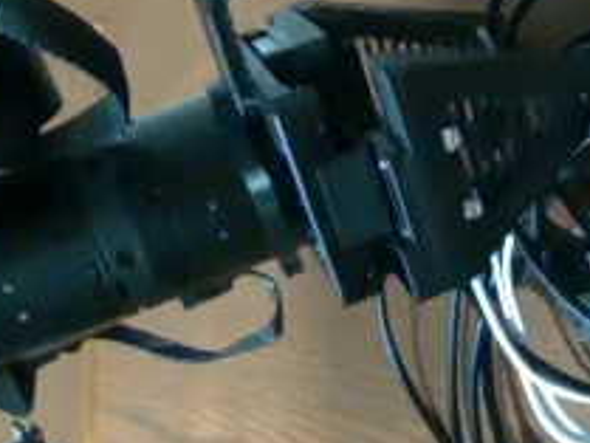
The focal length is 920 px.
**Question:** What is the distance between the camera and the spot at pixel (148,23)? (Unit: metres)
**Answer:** 0.833 metres.

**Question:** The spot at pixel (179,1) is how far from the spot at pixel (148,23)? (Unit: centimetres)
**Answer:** 9.8 centimetres.

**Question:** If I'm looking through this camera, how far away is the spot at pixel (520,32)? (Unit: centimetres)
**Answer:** 33.3 centimetres.

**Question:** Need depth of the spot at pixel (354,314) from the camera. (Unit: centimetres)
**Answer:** 45.5 centimetres.

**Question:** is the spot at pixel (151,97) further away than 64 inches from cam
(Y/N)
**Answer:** N.

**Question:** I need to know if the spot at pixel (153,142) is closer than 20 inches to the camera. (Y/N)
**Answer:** Y.

